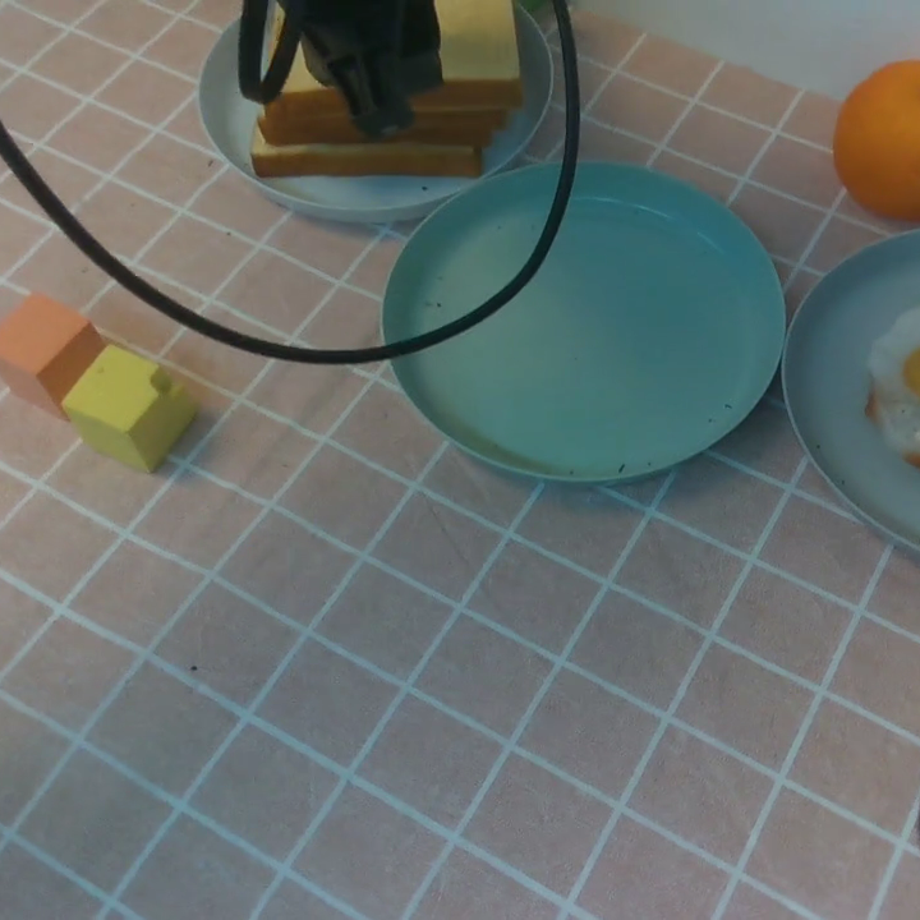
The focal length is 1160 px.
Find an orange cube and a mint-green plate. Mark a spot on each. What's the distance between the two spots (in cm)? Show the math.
Orange cube: at (44, 346), depth ~ 50.7 cm
Mint-green plate: at (617, 368), depth ~ 53.9 cm
Offset in the image plane ~ 25.2 cm
Depth offset = 53.9 - 50.7 = 3.2 cm
Distance = sqrt(offset in the image plane**2 + depth offset**2) = sqrt(25.2**2 + 3.2**2) = 25.4 cm
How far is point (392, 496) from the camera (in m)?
0.507
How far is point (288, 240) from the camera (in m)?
0.585
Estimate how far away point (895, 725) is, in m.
0.450
